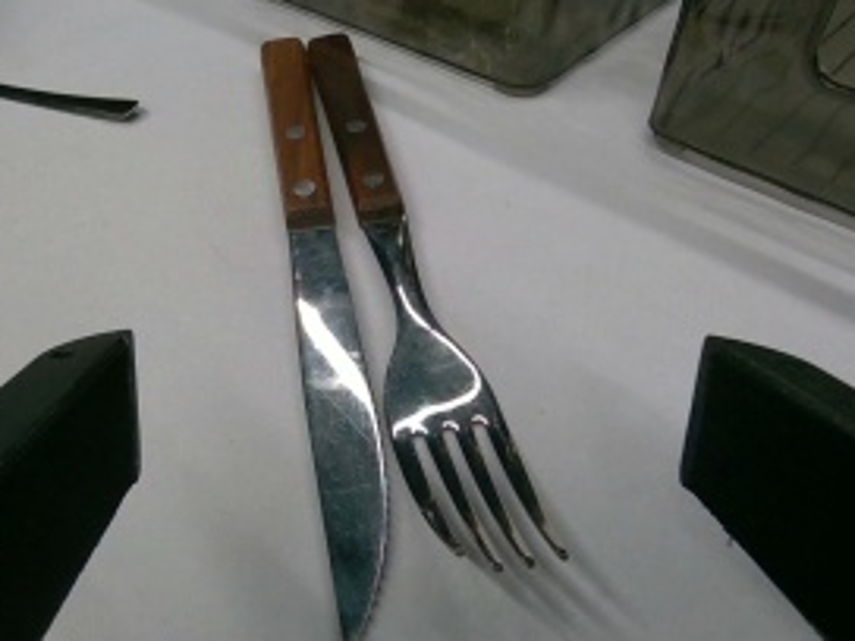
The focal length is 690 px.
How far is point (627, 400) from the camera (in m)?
0.14
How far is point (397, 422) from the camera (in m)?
0.14
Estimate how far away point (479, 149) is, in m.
0.21
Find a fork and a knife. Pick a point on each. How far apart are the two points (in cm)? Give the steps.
Fork: pixel (441, 406), depth ≈ 14.7 cm
Knife: pixel (350, 479), depth ≈ 13.7 cm
Offset in the image plane ≈ 2.4 cm
Depth offset = 14.7 − 13.7 = 1.0 cm
Straight-line distance = √(offset in the image plane² + depth offset²) = √(2.4² + 1.0²) = 2.6 cm
